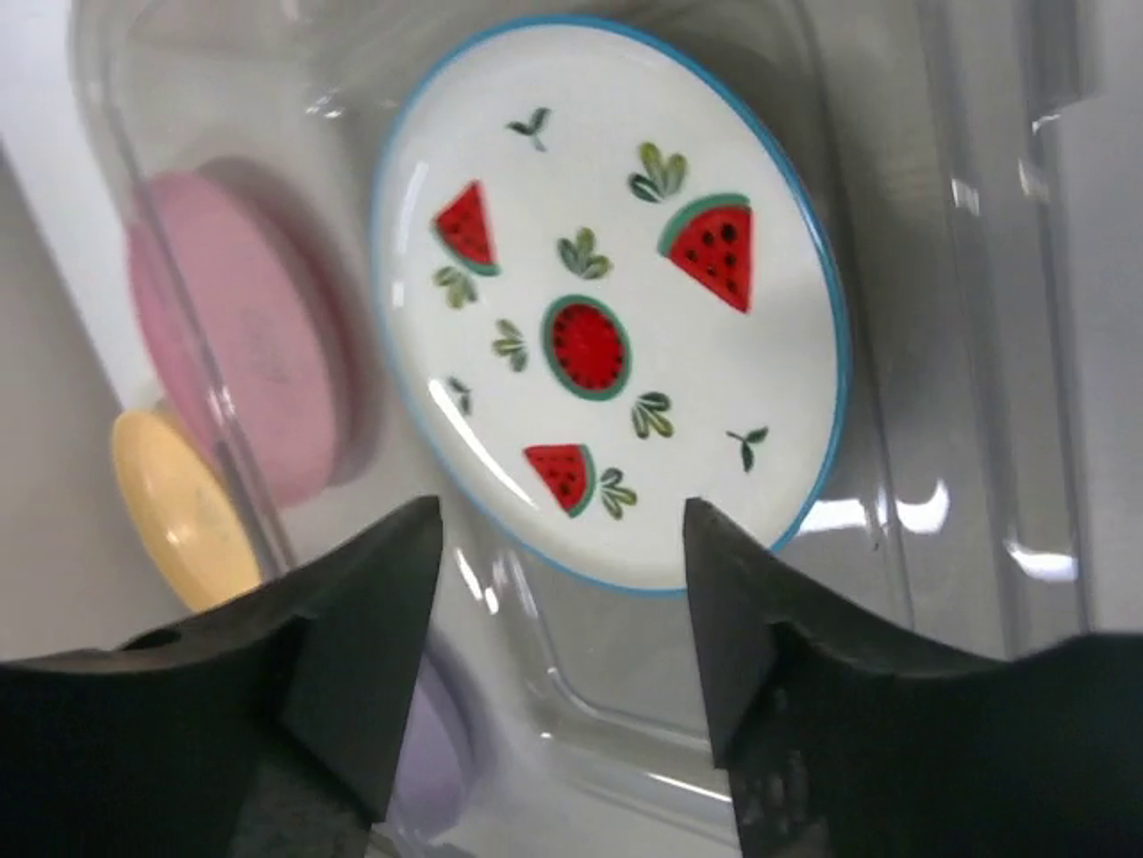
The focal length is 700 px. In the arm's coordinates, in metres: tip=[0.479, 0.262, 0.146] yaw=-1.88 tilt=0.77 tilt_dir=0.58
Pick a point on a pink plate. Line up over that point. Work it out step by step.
Pink plate: pixel (268, 329)
Spot straight below the gripper: (787, 367)
Offset right in the picture: about -0.307 m
Offset up in the picture: about -0.036 m (as if seen from straight overhead; perspective puts the point's pixel above the landing spot)
Picture right, in the arm's axes = (cos(yaw), sin(yaw)) = (cos(-1.88), sin(-1.88)) = (-0.304, -0.953)
Picture up, in the arm's axes = (-sin(yaw), cos(yaw)) = (0.953, -0.304)
Move = offset right * picture right + offset up * picture up = -0.307 * (-0.304, -0.953) + (-0.036) * (0.953, -0.304) = (0.059, 0.304) m
Target = tip + move = (0.479, 0.262) + (0.059, 0.304) = (0.538, 0.566) m
Length of the move = sqrt(0.059^2 + 0.304^2) = 0.310 m
Lined up to begin with (within 0.02 m)? 0.310 >= 0.02, so no
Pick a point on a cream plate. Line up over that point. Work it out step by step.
Cream plate: pixel (613, 308)
Spot straight below the gripper: (787, 367)
Offset right in the picture: about -0.048 m
Offset up in the picture: about 0.019 m
Picture right, in the arm's axes = (cos(yaw), sin(yaw)) = (cos(-1.88), sin(-1.88)) = (-0.304, -0.953)
Picture up, in the arm's axes = (-sin(yaw), cos(yaw)) = (0.953, -0.304)
Move = offset right * picture right + offset up * picture up = -0.048 * (-0.304, -0.953) + 0.019 * (0.953, -0.304) = (0.033, 0.040) m
Target = tip + move = (0.479, 0.262) + (0.033, 0.040) = (0.512, 0.302) m
Length of the move = sqrt(0.033^2 + 0.040^2) = 0.052 m
Lined up to begin with (within 0.02 m)? 0.052 >= 0.02, so no
